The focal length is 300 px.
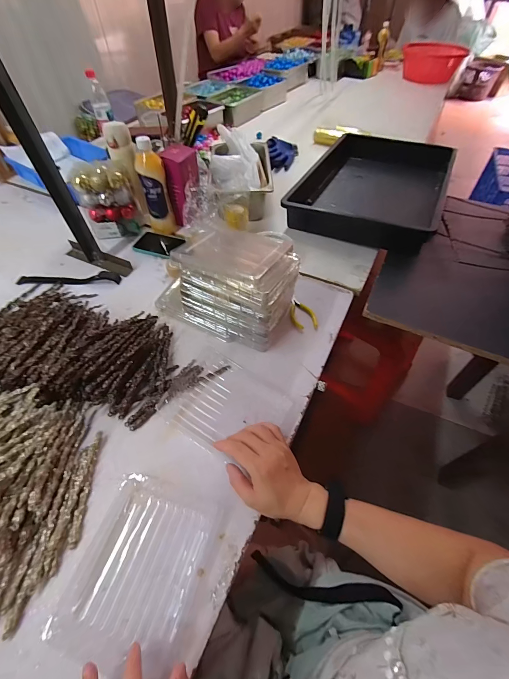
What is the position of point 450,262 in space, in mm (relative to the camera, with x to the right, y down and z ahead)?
(455, -178, 701)

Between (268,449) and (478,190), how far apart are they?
6.893ft

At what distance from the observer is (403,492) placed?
3.405 feet

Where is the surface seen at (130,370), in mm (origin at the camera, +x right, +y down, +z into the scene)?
(-211, 52, 514)

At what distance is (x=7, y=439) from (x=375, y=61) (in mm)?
2356

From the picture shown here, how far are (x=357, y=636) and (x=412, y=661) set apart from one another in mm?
263

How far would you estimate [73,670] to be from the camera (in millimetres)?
320

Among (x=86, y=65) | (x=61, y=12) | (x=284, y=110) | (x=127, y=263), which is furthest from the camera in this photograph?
(x=86, y=65)

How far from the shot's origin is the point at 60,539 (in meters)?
0.39

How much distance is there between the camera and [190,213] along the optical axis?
24.56 inches

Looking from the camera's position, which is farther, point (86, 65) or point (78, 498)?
point (86, 65)

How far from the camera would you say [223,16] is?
5.737 feet

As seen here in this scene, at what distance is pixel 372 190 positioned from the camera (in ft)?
3.03

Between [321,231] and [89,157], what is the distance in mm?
917

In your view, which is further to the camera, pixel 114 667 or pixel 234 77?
pixel 234 77

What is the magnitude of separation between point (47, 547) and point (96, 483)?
0.274 ft

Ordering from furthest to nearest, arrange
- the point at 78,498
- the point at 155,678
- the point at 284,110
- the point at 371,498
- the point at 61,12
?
the point at 61,12
the point at 284,110
the point at 371,498
the point at 78,498
the point at 155,678

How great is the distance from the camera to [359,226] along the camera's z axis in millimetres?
734

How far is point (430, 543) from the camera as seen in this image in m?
0.36

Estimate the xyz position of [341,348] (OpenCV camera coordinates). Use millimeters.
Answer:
(336, 34, 1158)

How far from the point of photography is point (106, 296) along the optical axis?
26.20 inches

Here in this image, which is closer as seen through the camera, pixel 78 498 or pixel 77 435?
pixel 78 498

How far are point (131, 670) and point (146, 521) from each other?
13.7cm
